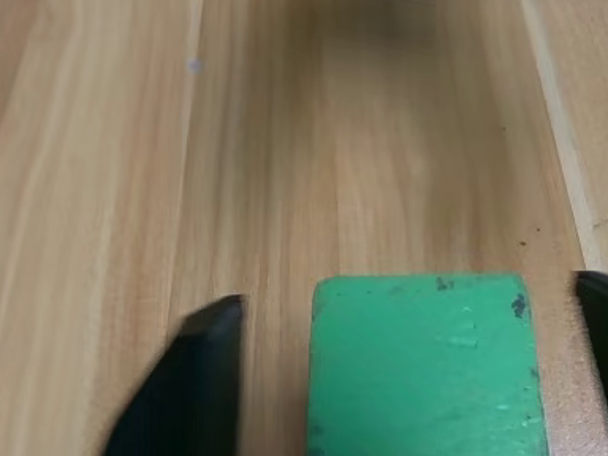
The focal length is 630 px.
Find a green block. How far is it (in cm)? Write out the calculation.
Location: (426, 385)
Opposite edges: (308, 411), (540, 395)
Size in the image = √((540 - 308)² + (411 - 395)²) = 233 px
Actual size ≈ 4.3 cm
Distance from the camera = focal length × actual size / size in the image = 630 × 4.3 / 233 = 11.6 cm
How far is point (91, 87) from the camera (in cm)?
24.5
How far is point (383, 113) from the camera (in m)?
0.24
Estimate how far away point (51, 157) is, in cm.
23.0
